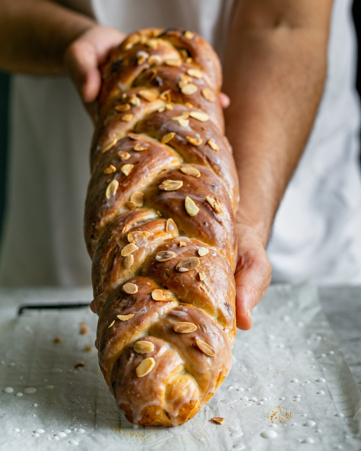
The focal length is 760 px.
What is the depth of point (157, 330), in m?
0.650
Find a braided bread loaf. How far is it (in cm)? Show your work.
Pixel: (163, 226)
Edge pixels: (160, 31), (165, 424)
Size in the image = √((165 - 160)² + (424 - 31)²) = 393 px
True size ≈ 36.0 cm
Distance from the camera = focal length × true size / size in the image = 760 × 36.0 / 393 = 69.6 cm
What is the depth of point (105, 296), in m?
0.689
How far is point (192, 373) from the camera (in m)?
0.646
